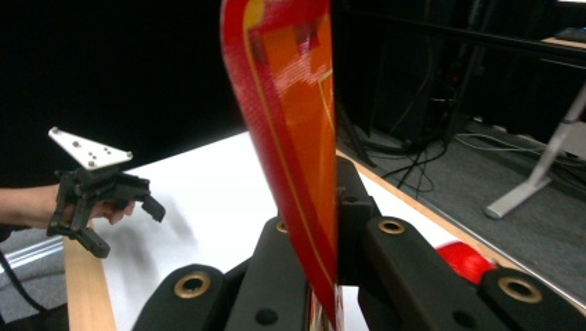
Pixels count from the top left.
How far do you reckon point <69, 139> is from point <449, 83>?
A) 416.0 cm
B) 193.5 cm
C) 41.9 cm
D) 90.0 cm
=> B)
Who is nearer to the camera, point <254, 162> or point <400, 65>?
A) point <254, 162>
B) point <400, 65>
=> A)
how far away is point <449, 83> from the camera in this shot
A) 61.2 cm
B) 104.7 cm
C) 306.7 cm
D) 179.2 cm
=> D)
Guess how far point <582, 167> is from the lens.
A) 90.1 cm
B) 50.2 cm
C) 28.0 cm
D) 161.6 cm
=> D)
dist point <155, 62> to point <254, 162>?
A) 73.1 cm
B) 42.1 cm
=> A)
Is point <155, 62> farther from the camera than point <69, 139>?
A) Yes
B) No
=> A)
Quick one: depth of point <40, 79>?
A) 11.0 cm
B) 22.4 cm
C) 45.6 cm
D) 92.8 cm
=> D)
